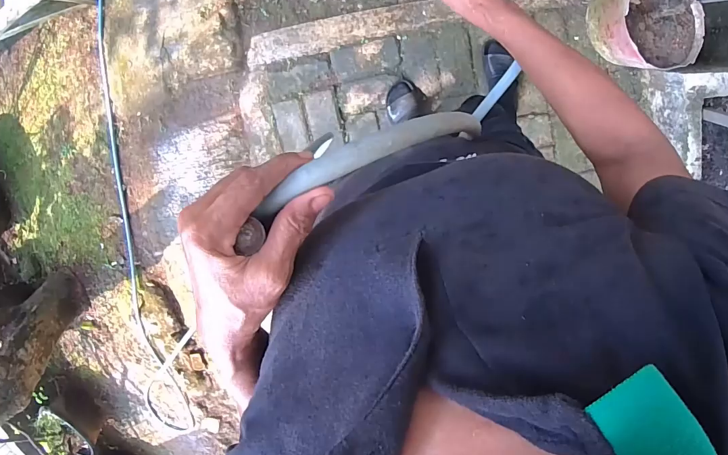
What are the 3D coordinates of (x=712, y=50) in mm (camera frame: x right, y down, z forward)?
(1268, -625, 1004)

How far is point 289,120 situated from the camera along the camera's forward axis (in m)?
1.249

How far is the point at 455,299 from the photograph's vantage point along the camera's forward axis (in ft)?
0.625

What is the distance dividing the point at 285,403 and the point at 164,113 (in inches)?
53.61

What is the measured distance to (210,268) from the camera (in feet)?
0.750

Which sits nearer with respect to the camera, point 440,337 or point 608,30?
point 440,337

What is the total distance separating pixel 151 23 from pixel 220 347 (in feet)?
4.235

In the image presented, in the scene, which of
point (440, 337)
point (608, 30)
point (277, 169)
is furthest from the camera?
point (608, 30)

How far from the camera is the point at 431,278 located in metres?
0.204

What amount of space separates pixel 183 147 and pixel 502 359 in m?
1.402

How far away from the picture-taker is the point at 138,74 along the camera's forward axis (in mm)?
1200

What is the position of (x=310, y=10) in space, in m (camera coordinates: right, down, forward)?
(-0.174, -0.655, 1.135)

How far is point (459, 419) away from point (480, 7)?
0.383m

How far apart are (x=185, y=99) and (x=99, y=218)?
651 mm

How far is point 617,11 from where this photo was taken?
81.1cm

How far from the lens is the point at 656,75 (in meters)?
0.989

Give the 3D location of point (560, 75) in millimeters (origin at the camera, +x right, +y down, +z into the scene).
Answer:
(180, -138, 333)

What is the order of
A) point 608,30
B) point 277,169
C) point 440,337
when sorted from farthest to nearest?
point 608,30 → point 277,169 → point 440,337

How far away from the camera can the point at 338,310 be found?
228mm

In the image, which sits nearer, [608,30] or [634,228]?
[634,228]

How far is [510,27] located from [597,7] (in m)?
0.880

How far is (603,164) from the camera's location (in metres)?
0.327
